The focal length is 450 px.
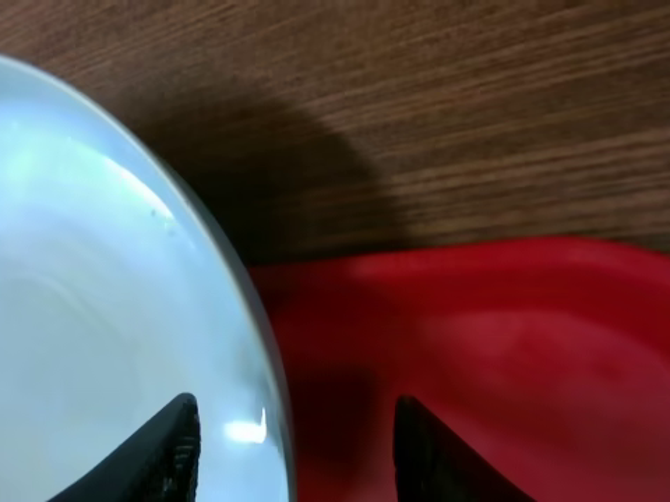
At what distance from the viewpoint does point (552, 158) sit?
0.102m

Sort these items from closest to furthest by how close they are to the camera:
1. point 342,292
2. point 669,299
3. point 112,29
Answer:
point 669,299, point 342,292, point 112,29

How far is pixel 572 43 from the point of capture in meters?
0.101

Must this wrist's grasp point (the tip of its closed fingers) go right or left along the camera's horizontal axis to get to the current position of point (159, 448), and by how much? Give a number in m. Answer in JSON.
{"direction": "left", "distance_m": 0.019}

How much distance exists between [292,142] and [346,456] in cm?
8.3

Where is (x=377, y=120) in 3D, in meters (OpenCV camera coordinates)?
(0.010, -0.033, 0.114)

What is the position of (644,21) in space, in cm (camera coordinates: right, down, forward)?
(6.3, -4.7, 9.7)

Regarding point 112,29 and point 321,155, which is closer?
point 321,155

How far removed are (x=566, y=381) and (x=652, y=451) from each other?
19 mm

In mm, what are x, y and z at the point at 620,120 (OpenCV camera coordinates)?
(59, -27, 99)

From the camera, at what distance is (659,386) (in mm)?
96

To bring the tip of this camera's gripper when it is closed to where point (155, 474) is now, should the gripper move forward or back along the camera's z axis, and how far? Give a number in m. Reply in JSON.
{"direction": "back", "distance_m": 0.029}

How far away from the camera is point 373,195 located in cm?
11.5

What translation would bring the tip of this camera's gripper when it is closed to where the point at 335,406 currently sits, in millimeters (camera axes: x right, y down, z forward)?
(8, 5, 22)

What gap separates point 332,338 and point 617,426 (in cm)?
6.3

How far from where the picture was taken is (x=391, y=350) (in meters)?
0.112

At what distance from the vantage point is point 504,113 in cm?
10.5

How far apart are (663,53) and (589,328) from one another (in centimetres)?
5.8

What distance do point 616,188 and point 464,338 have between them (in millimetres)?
45

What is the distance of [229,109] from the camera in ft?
0.417

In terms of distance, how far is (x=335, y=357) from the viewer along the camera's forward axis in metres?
0.116

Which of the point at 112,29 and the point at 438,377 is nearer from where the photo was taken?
the point at 438,377

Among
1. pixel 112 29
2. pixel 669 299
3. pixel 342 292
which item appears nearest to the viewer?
pixel 669 299

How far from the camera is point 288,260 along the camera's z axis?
0.121 metres

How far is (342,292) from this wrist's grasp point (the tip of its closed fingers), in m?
0.031

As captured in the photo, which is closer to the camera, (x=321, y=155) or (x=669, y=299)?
(x=669, y=299)
